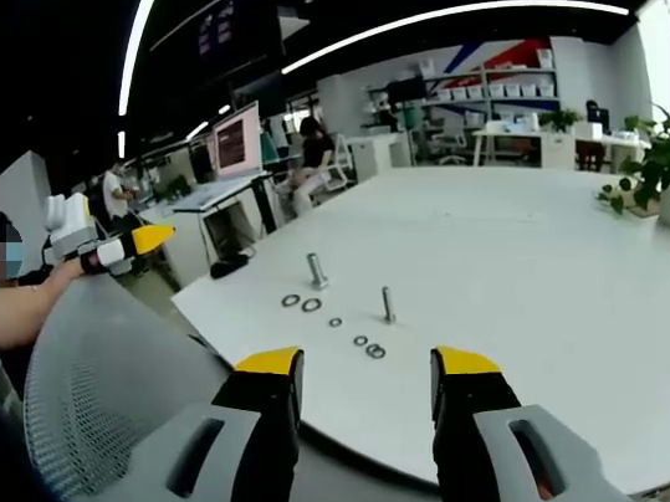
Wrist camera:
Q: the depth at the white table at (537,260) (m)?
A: 0.376 m.
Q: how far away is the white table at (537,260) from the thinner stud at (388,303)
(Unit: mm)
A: 300 mm or so.
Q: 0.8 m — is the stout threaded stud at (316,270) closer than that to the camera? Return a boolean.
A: True
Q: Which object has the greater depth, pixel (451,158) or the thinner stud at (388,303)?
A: I think pixel (451,158).
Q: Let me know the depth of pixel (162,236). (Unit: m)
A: Its depth is about 0.248 m.
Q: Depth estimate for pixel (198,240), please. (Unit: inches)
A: Pixel (198,240) sits about 78.6 in away.
